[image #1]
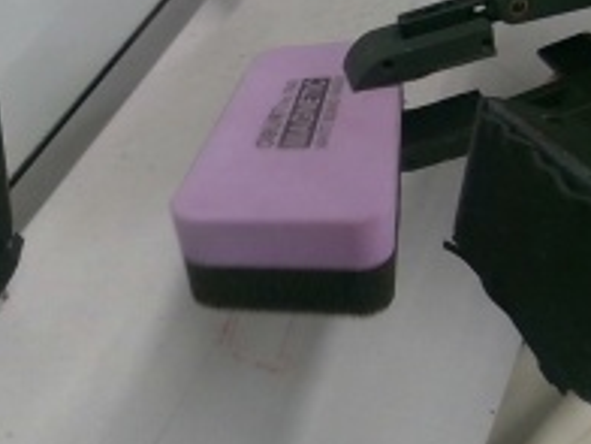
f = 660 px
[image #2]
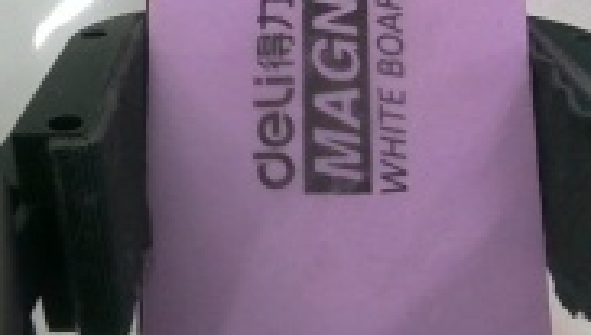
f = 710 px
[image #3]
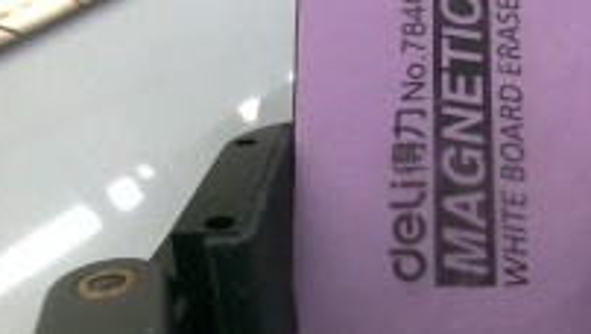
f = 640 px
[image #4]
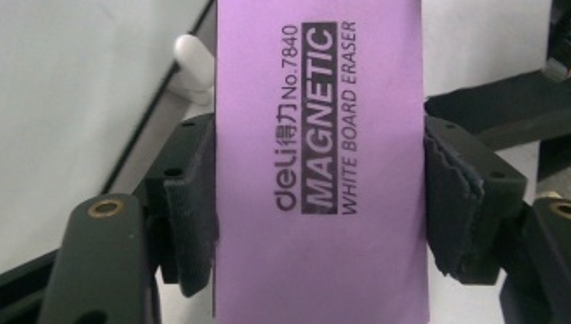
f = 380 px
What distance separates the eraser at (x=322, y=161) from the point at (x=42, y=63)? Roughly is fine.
8 cm
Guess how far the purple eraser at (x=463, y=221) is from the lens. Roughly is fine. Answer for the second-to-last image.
10 cm
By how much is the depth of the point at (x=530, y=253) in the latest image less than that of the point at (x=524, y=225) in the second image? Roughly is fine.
3 cm
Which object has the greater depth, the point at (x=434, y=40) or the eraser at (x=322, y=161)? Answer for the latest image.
The point at (x=434, y=40)
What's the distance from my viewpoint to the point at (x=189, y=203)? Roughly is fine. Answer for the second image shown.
10 cm
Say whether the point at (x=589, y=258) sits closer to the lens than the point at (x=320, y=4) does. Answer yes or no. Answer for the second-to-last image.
Yes
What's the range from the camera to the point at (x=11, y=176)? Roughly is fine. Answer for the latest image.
10 cm
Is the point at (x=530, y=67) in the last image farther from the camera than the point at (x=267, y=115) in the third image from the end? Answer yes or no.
Yes
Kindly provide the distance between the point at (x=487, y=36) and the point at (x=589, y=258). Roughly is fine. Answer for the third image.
4 cm
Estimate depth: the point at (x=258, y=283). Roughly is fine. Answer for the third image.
8 cm
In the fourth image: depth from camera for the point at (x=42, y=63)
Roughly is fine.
10 cm
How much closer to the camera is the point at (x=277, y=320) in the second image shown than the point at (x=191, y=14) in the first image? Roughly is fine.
18 cm
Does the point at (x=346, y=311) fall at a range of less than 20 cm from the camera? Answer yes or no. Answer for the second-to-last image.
Yes
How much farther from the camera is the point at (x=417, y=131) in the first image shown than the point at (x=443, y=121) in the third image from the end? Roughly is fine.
11 cm
